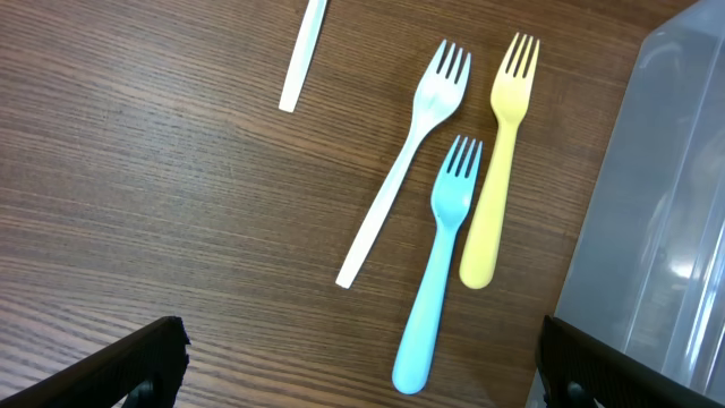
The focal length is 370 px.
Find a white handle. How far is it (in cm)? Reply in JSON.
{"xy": [381, 205], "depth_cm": 22.6}
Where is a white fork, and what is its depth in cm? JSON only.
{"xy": [442, 86], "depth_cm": 22.0}
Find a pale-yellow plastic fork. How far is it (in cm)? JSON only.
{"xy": [514, 77], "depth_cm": 23.4}
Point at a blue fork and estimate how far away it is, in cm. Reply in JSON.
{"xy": [454, 186], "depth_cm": 22.8}
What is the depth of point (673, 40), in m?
0.250
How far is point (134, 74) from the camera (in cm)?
21.2
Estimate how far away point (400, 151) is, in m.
0.229
